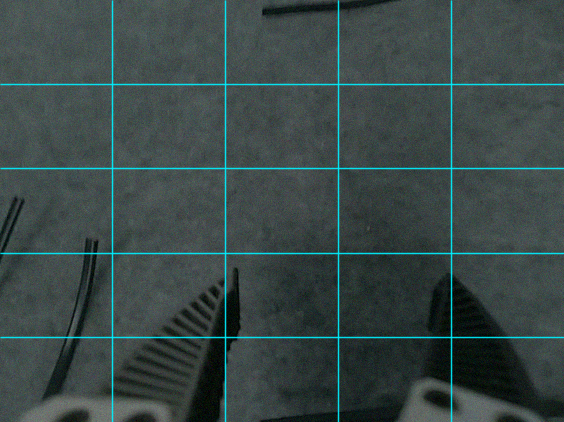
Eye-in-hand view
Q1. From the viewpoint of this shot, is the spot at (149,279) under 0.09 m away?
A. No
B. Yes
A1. A

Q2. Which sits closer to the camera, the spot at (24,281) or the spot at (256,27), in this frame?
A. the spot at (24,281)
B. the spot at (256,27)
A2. A

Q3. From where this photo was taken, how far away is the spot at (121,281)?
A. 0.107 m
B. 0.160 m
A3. B

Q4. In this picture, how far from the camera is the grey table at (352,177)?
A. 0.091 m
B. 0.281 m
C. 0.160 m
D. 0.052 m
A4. C

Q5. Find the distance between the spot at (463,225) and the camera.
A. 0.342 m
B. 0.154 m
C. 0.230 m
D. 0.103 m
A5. B

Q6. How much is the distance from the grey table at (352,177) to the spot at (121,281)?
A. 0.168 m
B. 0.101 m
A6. B

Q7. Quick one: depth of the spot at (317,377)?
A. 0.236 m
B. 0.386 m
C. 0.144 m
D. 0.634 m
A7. C

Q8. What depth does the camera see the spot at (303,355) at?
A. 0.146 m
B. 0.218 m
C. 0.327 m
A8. A

